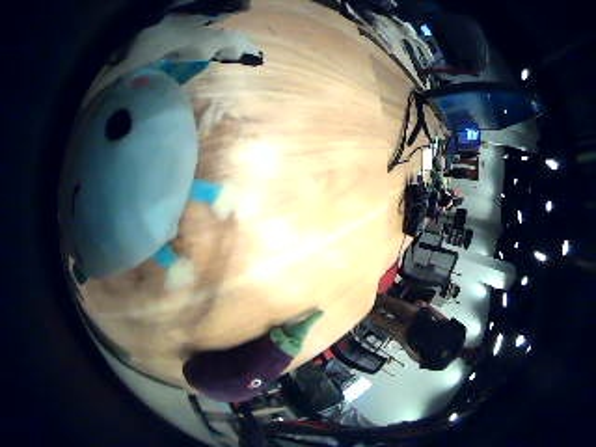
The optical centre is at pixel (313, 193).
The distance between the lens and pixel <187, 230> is 8.2 centimetres.
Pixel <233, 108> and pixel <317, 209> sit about 12.2 centimetres from each other.
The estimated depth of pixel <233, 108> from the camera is 8.6 centimetres.
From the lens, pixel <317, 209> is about 14.8 centimetres away.
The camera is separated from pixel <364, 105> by 16.4 centimetres.
